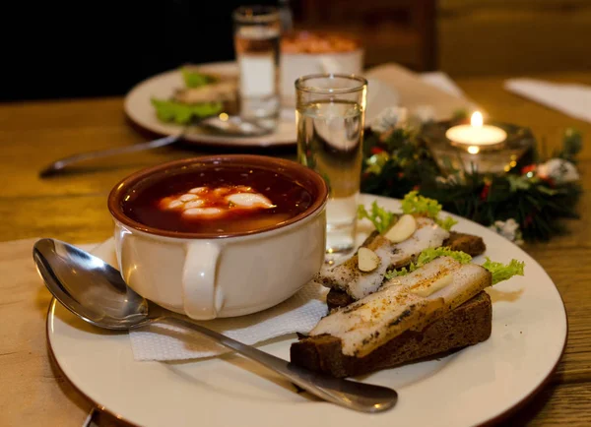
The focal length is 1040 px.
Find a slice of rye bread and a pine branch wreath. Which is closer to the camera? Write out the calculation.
Slice of rye bread: at (400, 346), depth ≈ 52.5 cm
Pine branch wreath: at (474, 190), depth ≈ 71.0 cm
Depths: 52.5 < 71.0
Closer: slice of rye bread
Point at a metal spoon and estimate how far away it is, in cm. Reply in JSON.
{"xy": [133, 313], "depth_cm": 57.2}
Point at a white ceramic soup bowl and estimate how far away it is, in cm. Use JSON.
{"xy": [227, 255], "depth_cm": 52.8}
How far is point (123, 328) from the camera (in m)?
0.556
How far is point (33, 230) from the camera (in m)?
0.732
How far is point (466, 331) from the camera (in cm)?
53.2
